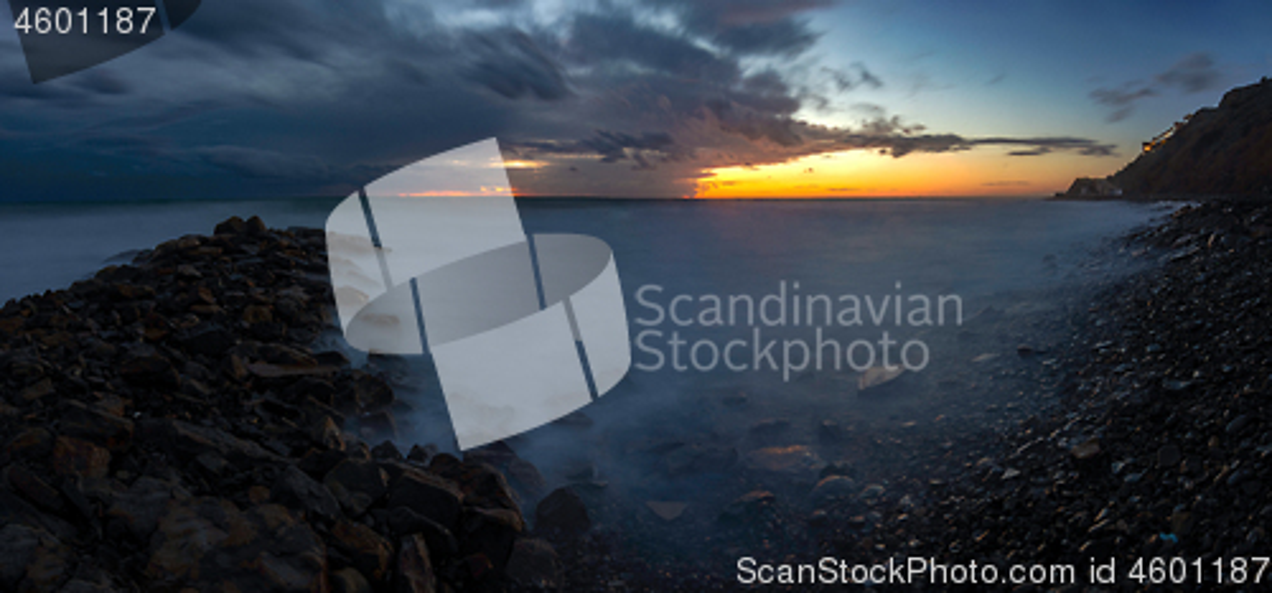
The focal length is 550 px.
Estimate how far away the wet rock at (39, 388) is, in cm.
408.2
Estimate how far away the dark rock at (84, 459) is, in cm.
339.6
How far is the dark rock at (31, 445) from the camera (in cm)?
338.3
